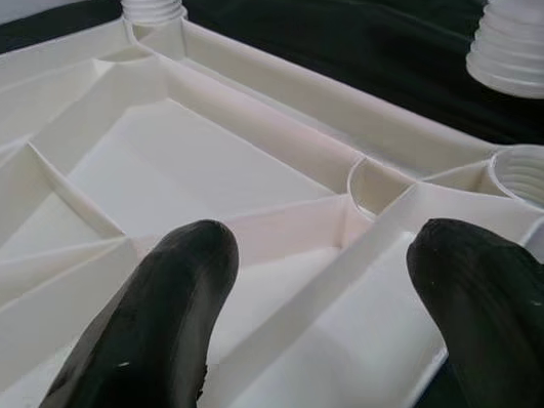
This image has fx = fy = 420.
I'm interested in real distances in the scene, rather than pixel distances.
dist the spot at (489, 30) to the spot at (204, 354) - 26.0 cm
dist the spot at (39, 236) to the spot at (27, 190) - 3.2 cm
dist the spot at (329, 9) to the spot at (318, 139) - 21.9 cm
camera range to the spot at (27, 190) - 23.5 cm
closest between the spot at (318, 139) and the spot at (204, 354) - The spot at (204, 354)
depth of the spot at (102, 336) - 6.0 cm
